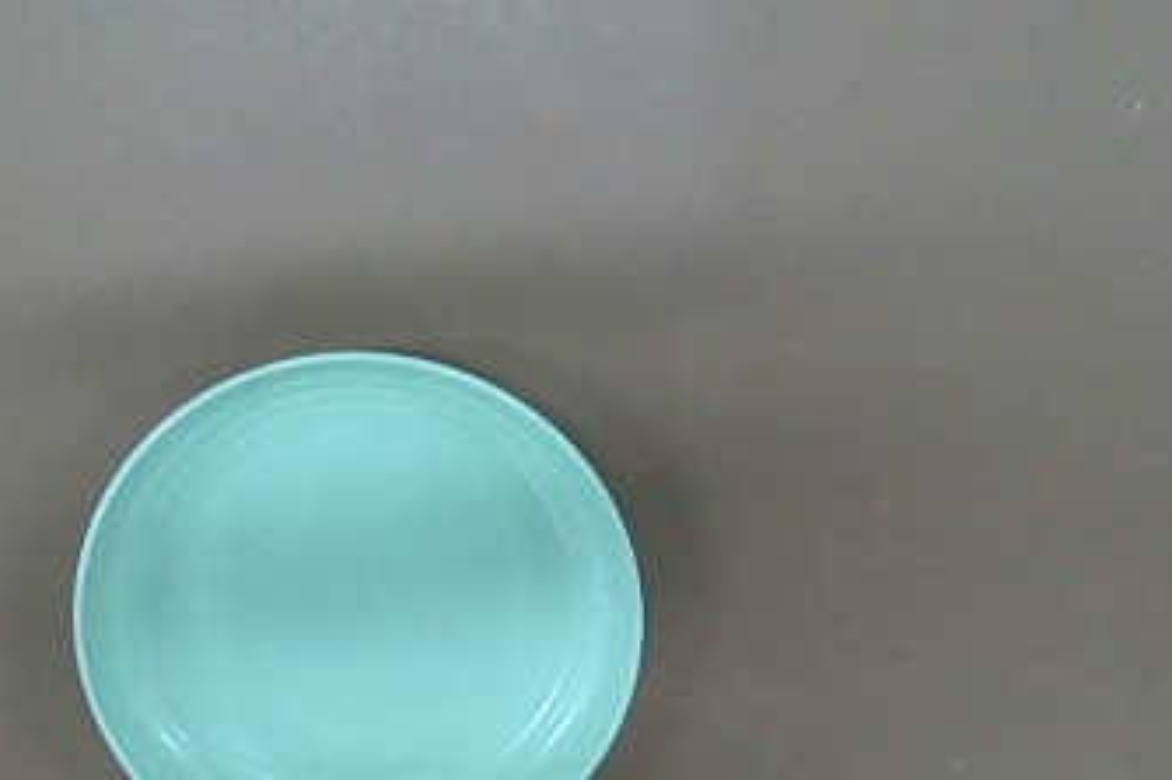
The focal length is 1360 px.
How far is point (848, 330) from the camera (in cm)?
47.1
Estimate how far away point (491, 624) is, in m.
0.49
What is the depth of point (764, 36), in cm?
45.1
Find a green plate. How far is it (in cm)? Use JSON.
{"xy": [358, 589], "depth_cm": 48.7}
